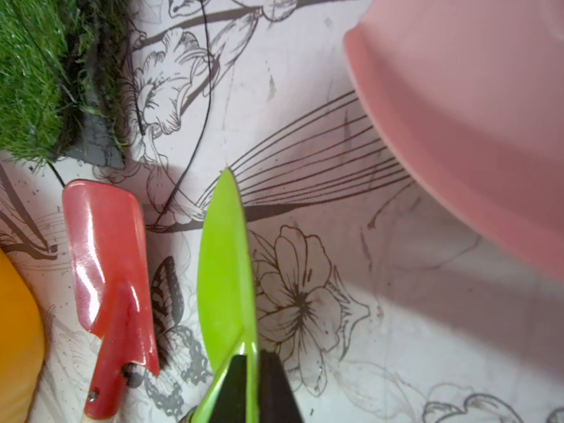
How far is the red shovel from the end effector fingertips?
Approximately 107mm.
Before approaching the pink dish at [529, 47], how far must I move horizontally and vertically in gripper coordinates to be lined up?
Right 73mm, up 82mm.
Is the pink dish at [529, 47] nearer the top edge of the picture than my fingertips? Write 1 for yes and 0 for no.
1.
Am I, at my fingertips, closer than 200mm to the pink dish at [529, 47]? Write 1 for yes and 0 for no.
1
